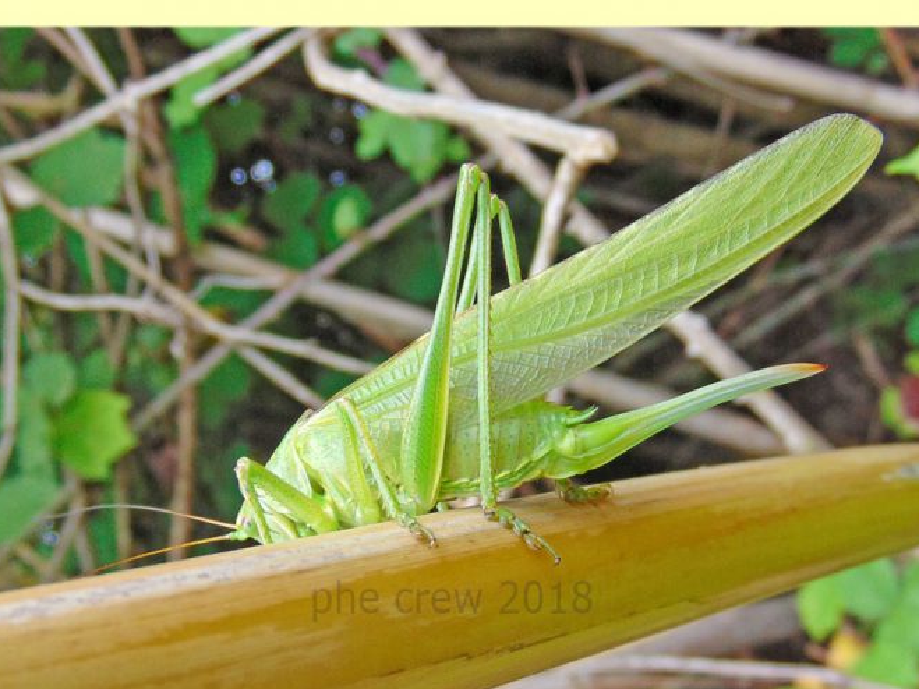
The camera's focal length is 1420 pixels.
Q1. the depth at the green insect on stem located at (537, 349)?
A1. 13.0 cm.

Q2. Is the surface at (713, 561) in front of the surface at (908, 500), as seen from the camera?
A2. Yes.

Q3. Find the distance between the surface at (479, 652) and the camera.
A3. 10.3 cm.

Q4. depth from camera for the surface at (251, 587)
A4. 9.3 cm.

